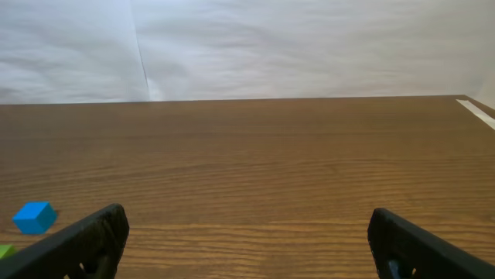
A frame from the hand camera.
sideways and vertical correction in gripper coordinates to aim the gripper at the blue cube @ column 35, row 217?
Move 248 mm left and 141 mm down.
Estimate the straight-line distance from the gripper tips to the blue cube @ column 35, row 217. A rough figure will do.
About 317 mm from the blue cube @ column 35, row 217.
